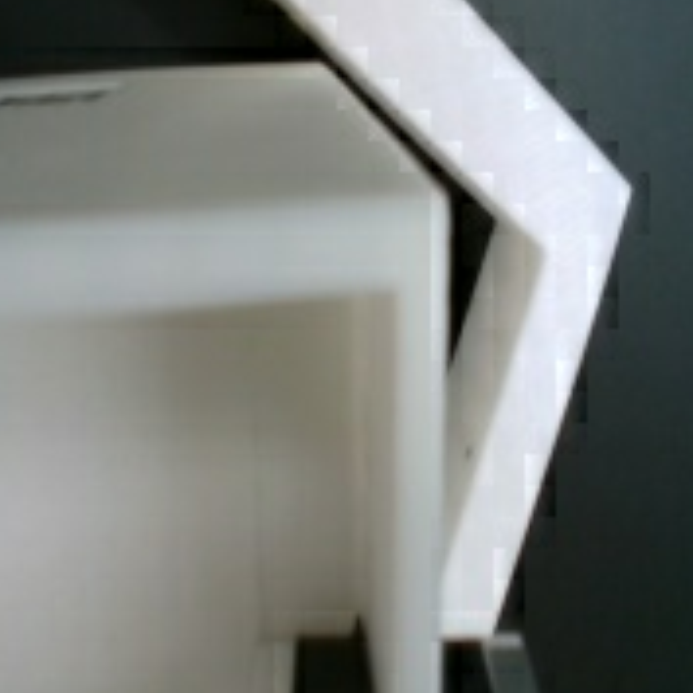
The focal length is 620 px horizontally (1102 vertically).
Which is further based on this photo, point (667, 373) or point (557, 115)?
point (667, 373)

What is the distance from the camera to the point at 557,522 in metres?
0.220

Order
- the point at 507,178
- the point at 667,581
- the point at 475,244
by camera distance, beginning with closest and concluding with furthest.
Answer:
the point at 507,178 < the point at 475,244 < the point at 667,581

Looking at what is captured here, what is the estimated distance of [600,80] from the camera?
0.648ft

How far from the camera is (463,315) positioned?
19.9 centimetres

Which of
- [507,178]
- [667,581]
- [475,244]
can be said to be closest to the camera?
[507,178]

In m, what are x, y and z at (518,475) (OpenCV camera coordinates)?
(0.050, 0.021, 0.179)

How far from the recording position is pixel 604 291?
0.210 meters

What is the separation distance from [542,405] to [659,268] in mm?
68

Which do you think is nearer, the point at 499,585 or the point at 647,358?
the point at 499,585

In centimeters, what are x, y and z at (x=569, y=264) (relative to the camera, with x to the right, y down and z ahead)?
(6.2, -1.3, 17.2)

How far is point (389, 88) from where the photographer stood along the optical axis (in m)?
0.152

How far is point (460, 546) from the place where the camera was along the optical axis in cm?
17.9

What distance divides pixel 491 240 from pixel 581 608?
0.090m

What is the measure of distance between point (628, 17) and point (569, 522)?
97 millimetres

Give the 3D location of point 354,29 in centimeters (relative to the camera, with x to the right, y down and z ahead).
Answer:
(0.2, -4.2, 14.7)

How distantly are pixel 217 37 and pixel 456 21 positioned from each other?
0.212 ft

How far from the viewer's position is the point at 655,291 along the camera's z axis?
215 millimetres

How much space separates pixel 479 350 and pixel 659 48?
3.23 inches

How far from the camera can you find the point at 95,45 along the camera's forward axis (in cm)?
16.3

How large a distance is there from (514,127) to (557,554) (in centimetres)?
10.1

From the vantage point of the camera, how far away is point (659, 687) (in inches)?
9.59

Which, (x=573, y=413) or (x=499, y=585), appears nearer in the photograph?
(x=499, y=585)
